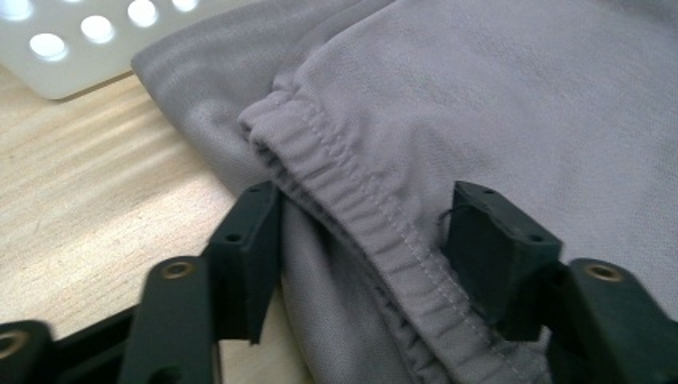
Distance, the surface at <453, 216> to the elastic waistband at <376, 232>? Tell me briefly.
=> 2.2 centimetres or so.
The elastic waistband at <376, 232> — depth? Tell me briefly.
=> Roughly 7.7 centimetres.
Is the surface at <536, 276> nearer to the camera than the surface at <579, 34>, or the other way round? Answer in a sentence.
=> The surface at <536, 276> sits closer.
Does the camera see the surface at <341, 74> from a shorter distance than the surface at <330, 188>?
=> No
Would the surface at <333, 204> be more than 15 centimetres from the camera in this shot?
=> No
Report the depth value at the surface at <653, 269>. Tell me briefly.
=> Depth: 9.6 centimetres.
